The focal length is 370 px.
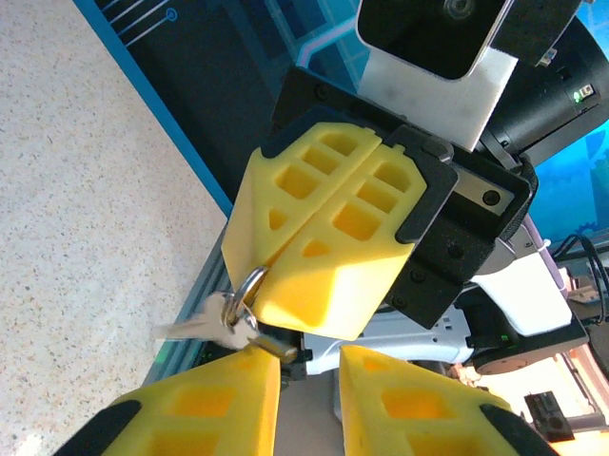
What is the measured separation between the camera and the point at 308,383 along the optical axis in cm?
73.0

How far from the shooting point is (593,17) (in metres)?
0.504

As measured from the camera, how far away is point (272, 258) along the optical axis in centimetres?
8.2

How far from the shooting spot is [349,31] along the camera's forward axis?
0.544 m

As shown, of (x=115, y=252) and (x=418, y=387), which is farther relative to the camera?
(x=115, y=252)

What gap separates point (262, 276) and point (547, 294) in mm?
340

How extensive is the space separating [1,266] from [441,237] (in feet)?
1.175

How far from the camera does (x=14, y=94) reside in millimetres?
379

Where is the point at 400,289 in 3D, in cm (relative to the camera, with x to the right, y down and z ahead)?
(3.9, 2.5, 14.9)

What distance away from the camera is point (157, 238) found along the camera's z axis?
494 millimetres

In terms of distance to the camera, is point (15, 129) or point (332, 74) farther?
point (332, 74)

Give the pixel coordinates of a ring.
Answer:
[249,285]

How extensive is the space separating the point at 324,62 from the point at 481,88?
48.7 cm

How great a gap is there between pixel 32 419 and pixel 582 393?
372.4cm

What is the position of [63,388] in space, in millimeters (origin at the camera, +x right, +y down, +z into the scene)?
(-213, 142, 324)

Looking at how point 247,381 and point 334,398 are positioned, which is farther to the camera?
point 334,398

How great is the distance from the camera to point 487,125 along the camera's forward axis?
0.610 ft

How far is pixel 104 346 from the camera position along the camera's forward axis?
37.4 centimetres
